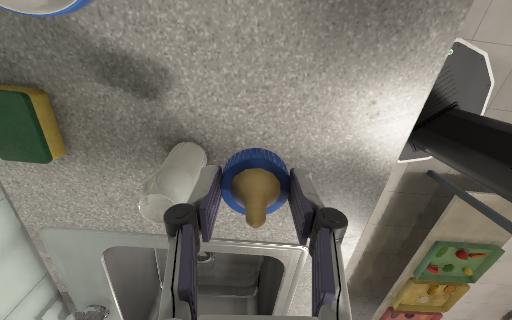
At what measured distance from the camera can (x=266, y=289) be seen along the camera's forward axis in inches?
23.91

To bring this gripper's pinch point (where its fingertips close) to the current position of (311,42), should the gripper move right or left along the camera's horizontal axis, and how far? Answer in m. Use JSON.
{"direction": "right", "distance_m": 0.067}

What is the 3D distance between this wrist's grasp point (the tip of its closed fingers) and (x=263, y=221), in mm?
26

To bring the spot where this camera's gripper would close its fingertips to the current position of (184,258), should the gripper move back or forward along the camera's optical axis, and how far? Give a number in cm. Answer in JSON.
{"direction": "back", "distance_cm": 5.7}

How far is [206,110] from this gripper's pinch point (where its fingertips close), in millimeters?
186

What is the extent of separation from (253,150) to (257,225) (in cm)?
5.0

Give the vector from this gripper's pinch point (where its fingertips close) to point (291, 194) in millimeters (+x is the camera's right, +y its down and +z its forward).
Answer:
(24, 1, 2)

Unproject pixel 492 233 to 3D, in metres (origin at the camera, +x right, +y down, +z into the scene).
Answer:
(1.507, 0.468, 1.327)

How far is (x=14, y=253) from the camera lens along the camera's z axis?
14.51 inches

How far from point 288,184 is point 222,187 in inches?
1.71

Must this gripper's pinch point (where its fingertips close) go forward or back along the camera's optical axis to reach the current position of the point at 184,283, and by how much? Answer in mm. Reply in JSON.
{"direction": "back", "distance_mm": 65}

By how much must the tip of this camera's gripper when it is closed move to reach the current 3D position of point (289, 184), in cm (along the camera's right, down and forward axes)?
(2.2, -0.5, 0.2)

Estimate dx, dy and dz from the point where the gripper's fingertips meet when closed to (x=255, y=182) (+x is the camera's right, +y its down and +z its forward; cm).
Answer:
(0.0, -0.8, -0.9)

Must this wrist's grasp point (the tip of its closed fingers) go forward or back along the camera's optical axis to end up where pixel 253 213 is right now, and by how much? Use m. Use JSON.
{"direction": "back", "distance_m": 0.024}

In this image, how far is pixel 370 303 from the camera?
6.939 feet

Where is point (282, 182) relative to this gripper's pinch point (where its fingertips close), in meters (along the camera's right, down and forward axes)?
(0.018, -0.007, 0.001)

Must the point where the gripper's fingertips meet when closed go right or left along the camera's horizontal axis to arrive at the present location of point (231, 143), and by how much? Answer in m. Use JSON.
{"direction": "left", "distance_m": 0.036}

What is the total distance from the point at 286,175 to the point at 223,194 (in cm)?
4.4

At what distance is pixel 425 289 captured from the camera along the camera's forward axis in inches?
62.57

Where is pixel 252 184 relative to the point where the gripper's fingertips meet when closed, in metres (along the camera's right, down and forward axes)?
(-0.002, -0.007, -0.009)
